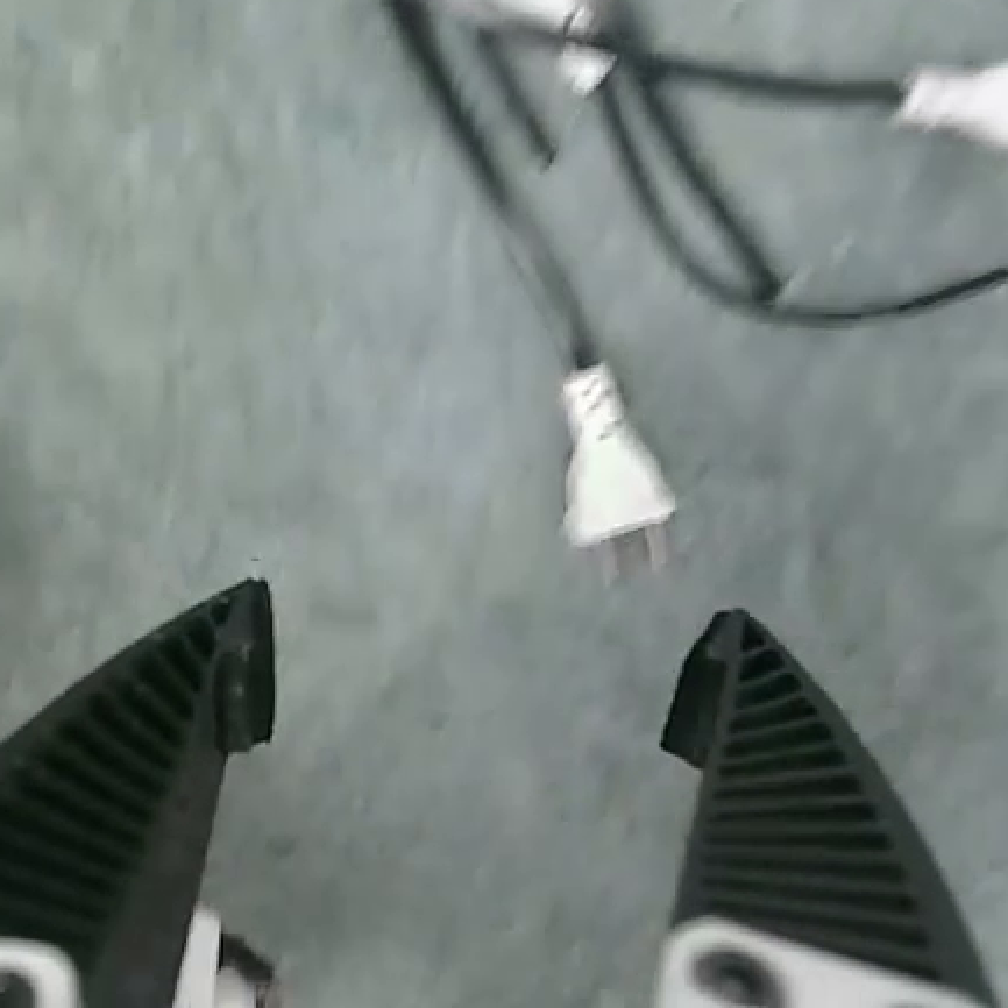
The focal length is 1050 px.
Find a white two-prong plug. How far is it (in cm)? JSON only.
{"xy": [613, 485], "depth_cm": 25.6}
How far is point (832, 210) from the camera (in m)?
0.247
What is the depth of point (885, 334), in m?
0.254
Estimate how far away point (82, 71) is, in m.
0.228
